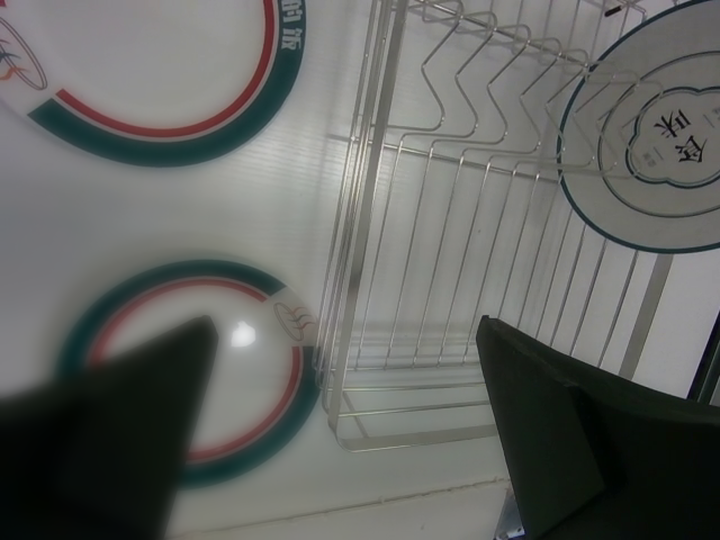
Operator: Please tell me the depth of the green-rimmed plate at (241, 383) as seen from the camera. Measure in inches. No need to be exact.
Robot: The camera is 15 inches from the green-rimmed plate at (241, 383).
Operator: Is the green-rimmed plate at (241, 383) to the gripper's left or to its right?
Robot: For the green-rimmed plate at (241, 383), it's left.
